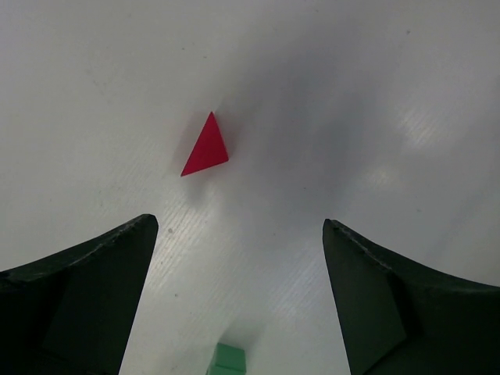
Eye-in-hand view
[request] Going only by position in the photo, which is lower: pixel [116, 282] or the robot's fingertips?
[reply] In the photo, pixel [116, 282] appears lower than the robot's fingertips.
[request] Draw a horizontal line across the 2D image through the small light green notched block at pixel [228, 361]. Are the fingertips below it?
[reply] No.
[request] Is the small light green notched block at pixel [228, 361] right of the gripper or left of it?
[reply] Left, as far as I can tell.
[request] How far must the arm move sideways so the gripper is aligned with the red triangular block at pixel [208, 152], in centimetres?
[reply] Approximately 2.8 cm to the left.
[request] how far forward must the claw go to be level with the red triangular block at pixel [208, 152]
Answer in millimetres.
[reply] Something like 100 mm.
